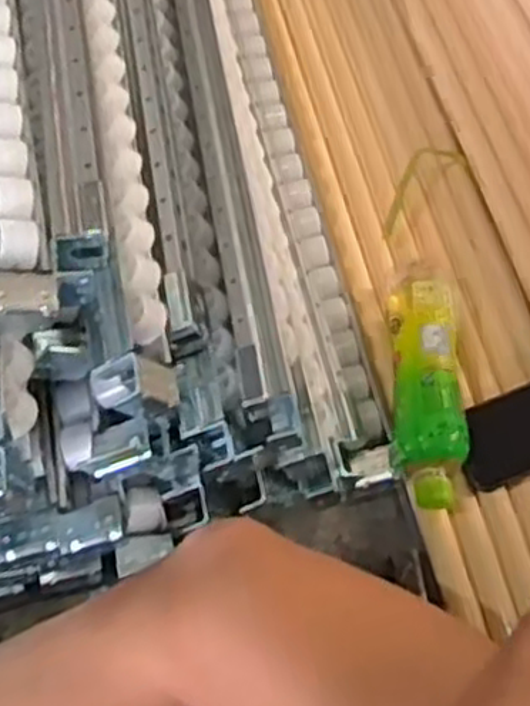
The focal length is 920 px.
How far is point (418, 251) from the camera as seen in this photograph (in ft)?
3.041

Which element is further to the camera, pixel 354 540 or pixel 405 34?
pixel 405 34

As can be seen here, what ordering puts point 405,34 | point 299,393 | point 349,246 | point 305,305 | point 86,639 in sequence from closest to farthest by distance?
point 86,639, point 299,393, point 305,305, point 349,246, point 405,34

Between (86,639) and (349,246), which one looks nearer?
(86,639)

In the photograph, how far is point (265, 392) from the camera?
718mm

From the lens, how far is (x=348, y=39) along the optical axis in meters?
1.060

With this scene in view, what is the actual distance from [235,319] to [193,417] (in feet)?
0.275

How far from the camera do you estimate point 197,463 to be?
30.13 inches

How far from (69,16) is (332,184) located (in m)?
0.328

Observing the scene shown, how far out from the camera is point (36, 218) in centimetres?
66.0

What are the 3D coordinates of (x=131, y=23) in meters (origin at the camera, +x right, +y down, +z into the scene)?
(-0.127, -0.309, 0.842)

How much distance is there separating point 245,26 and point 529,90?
34.6 cm

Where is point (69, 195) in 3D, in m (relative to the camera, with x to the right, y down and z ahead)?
(-0.143, -0.116, 0.679)

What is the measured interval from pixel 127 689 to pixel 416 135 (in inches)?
24.13

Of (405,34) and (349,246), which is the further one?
(405,34)

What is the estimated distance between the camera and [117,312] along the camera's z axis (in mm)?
688

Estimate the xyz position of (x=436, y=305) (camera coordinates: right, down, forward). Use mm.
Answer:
(153, -42, 814)

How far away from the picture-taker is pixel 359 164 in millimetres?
970

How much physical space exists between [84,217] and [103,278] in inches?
1.85

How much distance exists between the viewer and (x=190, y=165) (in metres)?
0.825

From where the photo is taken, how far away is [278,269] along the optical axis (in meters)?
0.789

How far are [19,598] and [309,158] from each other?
19.69 inches

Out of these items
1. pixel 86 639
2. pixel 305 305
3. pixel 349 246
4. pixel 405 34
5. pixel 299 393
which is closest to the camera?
pixel 86 639
